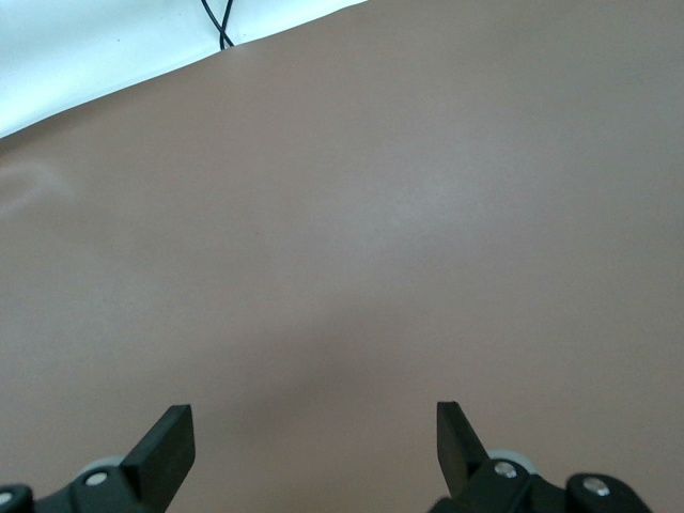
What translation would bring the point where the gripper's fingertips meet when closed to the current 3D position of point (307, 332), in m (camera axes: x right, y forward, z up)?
(-0.047, 0.479, -0.056)

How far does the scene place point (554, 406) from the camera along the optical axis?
622 millimetres

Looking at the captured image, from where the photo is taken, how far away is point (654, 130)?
0.609 meters

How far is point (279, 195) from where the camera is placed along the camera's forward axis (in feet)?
2.113

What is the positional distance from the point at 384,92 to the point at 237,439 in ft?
1.931

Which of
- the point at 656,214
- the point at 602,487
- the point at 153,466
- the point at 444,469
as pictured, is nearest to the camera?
the point at 602,487

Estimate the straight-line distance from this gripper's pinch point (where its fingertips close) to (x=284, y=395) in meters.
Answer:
0.513

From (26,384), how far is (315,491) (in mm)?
503

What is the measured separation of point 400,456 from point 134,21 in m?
0.794

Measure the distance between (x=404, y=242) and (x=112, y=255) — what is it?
46.6 cm

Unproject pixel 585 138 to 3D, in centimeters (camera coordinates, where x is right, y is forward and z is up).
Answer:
(36.1, 61.6, 18.0)

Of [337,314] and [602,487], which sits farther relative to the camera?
[337,314]

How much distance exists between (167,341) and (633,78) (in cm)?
81.9

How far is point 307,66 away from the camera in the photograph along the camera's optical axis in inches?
25.23

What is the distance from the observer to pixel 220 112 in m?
0.649

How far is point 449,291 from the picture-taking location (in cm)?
63.0

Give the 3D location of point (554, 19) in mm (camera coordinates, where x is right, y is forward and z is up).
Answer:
(316, 618, 360)

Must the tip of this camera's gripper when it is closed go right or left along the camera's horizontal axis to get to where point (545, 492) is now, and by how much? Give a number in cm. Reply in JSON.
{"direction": "right", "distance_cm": 6.1}

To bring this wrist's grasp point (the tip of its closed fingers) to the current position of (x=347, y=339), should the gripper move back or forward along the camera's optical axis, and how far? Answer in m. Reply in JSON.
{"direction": "forward", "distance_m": 0.476}

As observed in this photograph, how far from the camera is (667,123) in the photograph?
0.608 meters

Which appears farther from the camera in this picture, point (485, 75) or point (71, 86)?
point (71, 86)

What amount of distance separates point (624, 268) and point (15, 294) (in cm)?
96.2

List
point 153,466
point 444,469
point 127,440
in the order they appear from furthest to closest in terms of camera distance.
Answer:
point 127,440 → point 444,469 → point 153,466

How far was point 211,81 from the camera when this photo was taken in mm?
650

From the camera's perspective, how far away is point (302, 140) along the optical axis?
2.104 ft

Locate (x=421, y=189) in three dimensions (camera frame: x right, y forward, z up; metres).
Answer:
(0.118, 0.631, 0.105)
